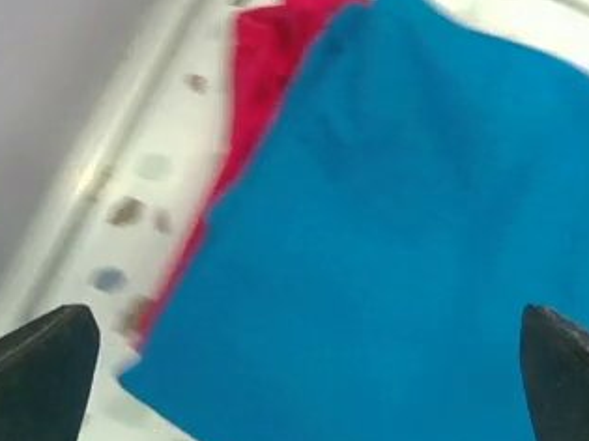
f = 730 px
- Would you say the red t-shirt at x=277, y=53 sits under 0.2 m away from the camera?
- No
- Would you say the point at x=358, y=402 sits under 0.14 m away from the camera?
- No
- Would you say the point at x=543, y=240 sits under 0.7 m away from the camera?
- Yes
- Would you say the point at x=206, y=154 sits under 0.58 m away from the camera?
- Yes
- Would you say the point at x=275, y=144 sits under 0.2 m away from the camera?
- No
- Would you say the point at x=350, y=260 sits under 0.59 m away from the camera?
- Yes
